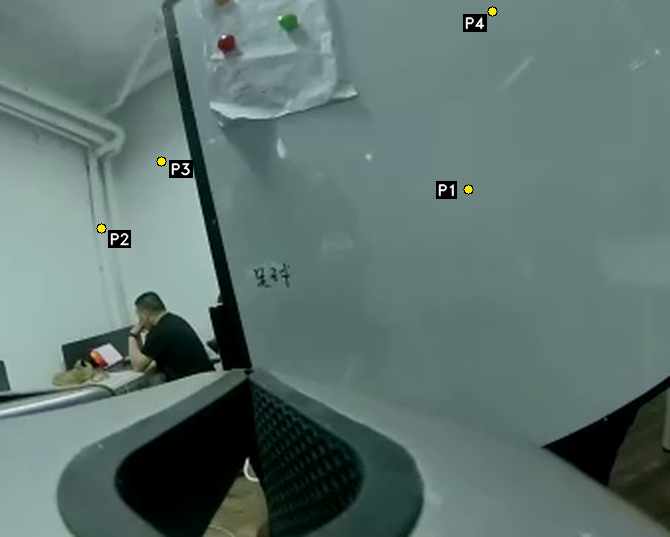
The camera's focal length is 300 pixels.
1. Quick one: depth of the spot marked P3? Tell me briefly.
It's roughly 2.26 meters from the lens.
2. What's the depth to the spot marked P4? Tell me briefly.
0.36 meters, roughly.
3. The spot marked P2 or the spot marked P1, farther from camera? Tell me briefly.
The spot marked P2, I'd say.
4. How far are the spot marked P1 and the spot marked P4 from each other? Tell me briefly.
Close to 0.29 meters.
